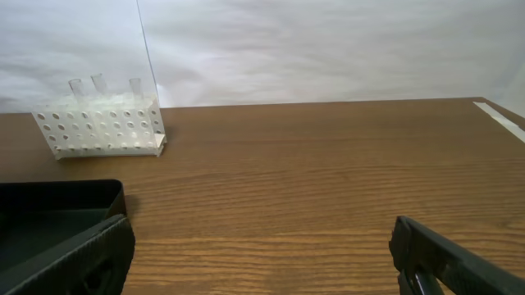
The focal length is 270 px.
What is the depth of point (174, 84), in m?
0.60
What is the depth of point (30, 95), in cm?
59.7
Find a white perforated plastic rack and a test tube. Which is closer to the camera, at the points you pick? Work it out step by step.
White perforated plastic rack: at (108, 124), depth ~ 42.9 cm
Test tube: at (99, 82), depth ~ 50.5 cm
Depths: 42.9 < 50.5
Closer to the camera: white perforated plastic rack
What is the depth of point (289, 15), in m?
0.53
